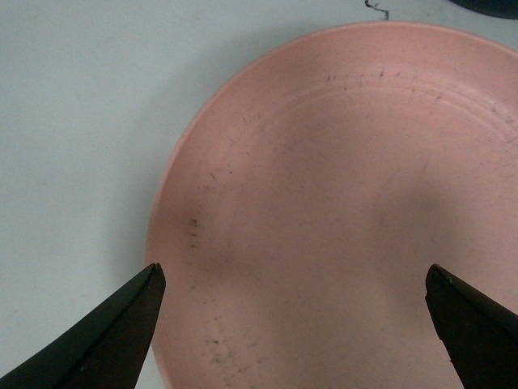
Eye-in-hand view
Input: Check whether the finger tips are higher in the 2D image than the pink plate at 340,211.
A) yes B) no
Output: B)
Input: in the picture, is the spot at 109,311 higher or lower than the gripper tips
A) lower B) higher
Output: A)
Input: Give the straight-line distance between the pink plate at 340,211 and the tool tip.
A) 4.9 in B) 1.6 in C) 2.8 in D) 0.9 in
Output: C)
